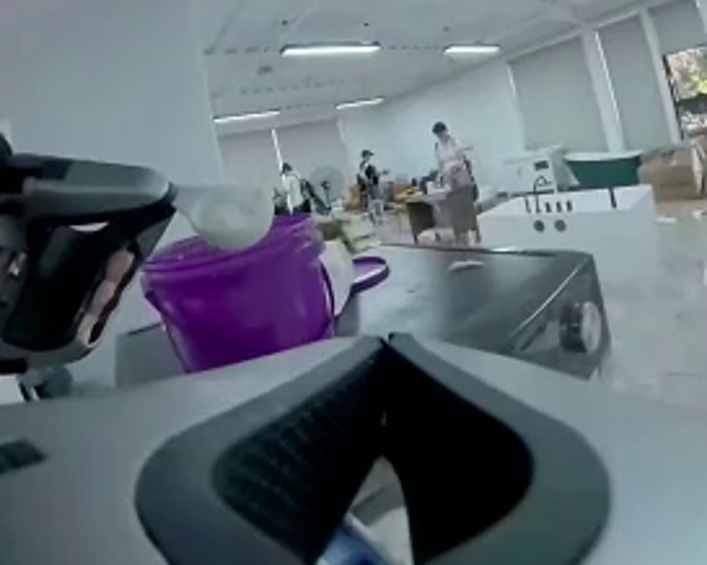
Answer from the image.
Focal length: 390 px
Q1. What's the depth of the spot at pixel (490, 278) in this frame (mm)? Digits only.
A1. 547

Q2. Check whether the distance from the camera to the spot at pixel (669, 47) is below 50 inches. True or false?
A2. false

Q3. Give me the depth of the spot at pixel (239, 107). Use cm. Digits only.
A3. 398.1

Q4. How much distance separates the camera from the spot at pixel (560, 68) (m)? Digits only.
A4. 3.939

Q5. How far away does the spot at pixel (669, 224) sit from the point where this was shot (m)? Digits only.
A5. 3.135

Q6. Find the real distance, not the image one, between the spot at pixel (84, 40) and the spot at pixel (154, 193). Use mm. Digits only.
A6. 1637

